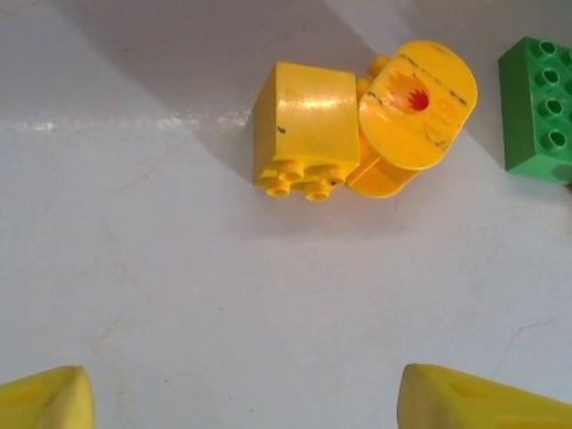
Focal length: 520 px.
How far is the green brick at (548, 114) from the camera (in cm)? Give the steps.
Actual size ≈ 6.7 cm
Endpoints: (544, 40), (553, 182)
Size in the image = √((553 - 544)² + (182 - 40)²) = 142 px
Distance = focal length · actual size / size in the image = 520 · 6.7 / 142 = 24.5 cm
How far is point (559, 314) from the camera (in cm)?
21.8
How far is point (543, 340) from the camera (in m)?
0.212
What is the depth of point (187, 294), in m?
0.187
